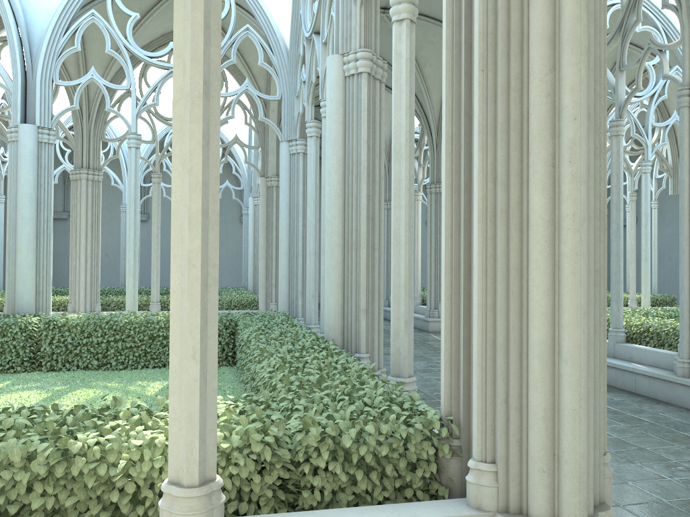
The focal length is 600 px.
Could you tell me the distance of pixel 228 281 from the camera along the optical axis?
1096 inches

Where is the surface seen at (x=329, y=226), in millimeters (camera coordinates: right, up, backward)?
(-167, 352, -6566)

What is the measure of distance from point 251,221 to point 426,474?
17444mm

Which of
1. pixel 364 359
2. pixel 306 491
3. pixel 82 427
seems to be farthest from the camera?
pixel 364 359

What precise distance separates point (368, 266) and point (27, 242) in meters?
6.49

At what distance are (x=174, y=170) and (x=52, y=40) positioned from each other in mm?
9316

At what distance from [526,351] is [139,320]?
793 cm

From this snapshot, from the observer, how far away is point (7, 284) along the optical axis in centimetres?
1010

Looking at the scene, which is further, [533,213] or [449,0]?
[449,0]

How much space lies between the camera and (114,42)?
1395 centimetres

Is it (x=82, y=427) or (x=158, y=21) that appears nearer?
(x=82, y=427)

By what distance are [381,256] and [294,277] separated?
14.6ft

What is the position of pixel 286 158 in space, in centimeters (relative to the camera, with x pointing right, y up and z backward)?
(-109, 185, -1106)

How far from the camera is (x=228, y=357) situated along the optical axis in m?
9.93

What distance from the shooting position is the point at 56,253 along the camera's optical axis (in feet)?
86.0

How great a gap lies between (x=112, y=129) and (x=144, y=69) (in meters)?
8.82

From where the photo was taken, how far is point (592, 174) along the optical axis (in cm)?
278

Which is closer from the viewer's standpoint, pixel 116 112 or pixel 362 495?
pixel 362 495

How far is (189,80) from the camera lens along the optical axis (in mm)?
2513

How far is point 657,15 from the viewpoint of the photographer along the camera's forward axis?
1284 cm

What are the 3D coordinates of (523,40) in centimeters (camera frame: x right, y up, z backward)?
(84, 102, -280)

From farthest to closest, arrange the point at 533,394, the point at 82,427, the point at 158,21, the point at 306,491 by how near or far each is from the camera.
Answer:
1. the point at 158,21
2. the point at 82,427
3. the point at 306,491
4. the point at 533,394

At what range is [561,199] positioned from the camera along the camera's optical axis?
2.69 meters
